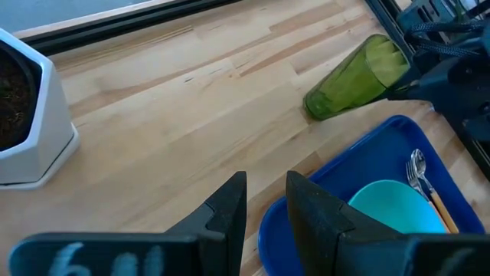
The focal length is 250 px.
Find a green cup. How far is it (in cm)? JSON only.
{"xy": [356, 77], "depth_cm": 35.0}
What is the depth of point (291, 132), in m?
0.447
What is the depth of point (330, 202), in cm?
7.5
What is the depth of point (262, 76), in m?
0.457
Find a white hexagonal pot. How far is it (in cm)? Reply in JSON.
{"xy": [34, 130], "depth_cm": 19.5}
